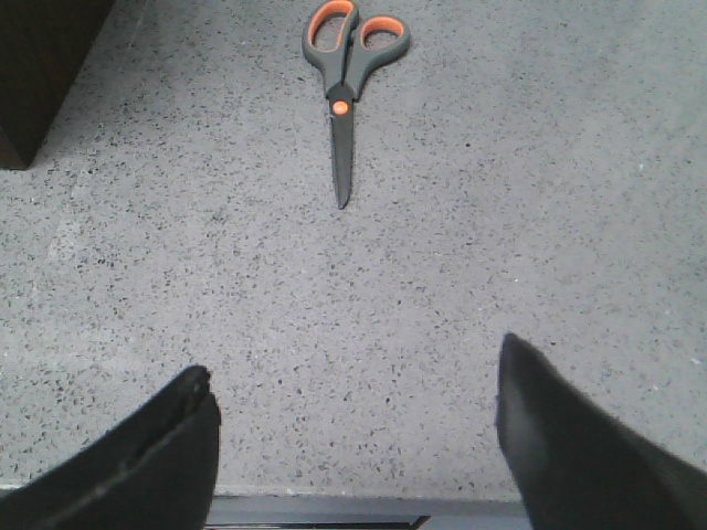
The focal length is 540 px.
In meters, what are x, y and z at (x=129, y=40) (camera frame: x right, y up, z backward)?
(-0.158, 0.152, -0.393)

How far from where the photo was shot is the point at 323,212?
1.043ft

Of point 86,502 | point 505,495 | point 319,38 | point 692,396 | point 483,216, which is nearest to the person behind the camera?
point 86,502

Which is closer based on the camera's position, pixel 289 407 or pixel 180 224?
pixel 289 407

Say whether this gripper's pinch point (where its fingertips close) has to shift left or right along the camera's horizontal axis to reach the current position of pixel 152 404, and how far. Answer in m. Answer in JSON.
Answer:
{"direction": "left", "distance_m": 0.037}

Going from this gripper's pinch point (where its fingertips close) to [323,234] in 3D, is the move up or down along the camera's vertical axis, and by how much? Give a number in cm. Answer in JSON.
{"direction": "up", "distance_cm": 4.2}

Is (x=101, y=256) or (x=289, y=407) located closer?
(x=289, y=407)

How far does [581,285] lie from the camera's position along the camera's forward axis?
30.2 cm

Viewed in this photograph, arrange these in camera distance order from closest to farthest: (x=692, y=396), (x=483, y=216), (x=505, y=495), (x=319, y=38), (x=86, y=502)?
1. (x=86, y=502)
2. (x=505, y=495)
3. (x=692, y=396)
4. (x=483, y=216)
5. (x=319, y=38)

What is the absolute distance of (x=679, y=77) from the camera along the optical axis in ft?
1.38

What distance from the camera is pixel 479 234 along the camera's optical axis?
0.32 metres

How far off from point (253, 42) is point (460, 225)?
213 mm

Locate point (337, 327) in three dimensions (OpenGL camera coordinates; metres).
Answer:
(-0.006, -0.038, -0.276)

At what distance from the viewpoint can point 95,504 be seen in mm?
68

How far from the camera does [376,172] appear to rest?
1.112 ft

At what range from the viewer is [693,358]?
282mm

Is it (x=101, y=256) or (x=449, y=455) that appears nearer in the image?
(x=449, y=455)

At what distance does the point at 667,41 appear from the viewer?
44.8cm

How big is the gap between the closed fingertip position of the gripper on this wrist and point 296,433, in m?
0.14

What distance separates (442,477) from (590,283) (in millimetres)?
139

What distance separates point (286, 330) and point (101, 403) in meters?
0.09

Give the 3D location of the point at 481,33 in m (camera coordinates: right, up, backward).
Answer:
(0.104, 0.173, -0.433)

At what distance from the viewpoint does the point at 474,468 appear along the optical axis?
0.796ft

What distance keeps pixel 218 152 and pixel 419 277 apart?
5.79 inches

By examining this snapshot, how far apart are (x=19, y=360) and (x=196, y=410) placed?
0.20 m

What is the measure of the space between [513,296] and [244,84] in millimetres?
228

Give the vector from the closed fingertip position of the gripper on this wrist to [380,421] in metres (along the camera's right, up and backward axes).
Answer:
(0.011, -0.046, -0.135)
